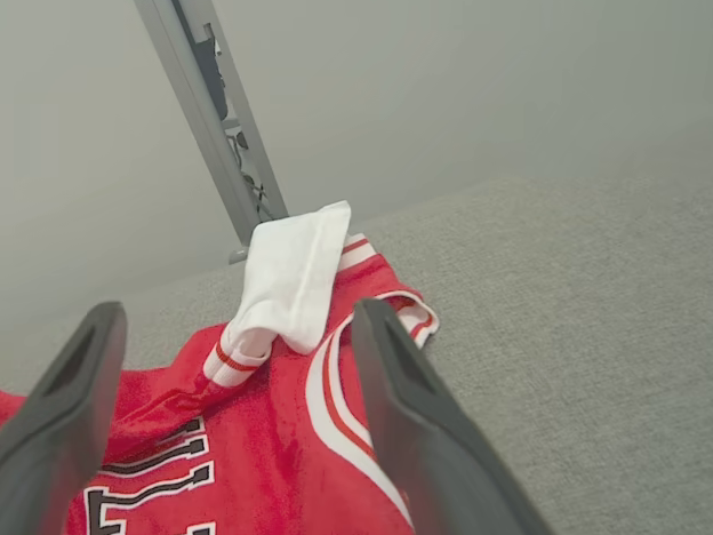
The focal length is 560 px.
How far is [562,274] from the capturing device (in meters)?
0.306

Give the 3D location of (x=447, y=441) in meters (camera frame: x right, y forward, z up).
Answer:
(0.012, 0.082, -0.023)

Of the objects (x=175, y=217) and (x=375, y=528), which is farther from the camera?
(x=175, y=217)

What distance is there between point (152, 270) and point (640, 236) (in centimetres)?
53.8

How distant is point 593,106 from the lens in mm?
673

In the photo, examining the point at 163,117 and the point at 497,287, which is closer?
the point at 497,287

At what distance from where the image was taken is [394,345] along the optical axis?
3.88 inches

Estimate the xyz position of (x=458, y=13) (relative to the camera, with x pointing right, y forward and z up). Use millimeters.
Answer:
(104, 594, 261)

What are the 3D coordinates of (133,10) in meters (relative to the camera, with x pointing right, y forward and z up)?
(-0.226, 0.532, 0.266)

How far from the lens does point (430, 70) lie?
620mm

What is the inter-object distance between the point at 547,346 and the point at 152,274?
1.766 feet

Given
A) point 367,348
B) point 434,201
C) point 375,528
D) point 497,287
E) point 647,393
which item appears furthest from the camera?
point 434,201

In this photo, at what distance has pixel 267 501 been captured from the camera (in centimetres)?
21.8

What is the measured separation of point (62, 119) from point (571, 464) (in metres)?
0.574

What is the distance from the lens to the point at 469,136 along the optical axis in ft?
2.193

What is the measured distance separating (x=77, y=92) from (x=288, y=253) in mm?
407

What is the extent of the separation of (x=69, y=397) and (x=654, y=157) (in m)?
0.395

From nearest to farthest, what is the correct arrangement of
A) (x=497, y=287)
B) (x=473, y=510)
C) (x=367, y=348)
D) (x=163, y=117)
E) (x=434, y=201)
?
(x=473, y=510) → (x=367, y=348) → (x=497, y=287) → (x=434, y=201) → (x=163, y=117)

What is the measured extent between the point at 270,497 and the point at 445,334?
114 millimetres

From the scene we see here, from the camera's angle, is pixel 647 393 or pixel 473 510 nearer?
pixel 473 510

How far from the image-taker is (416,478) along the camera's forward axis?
0.083 m

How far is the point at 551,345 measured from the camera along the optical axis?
0.875 feet

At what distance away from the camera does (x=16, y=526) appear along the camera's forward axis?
61 millimetres
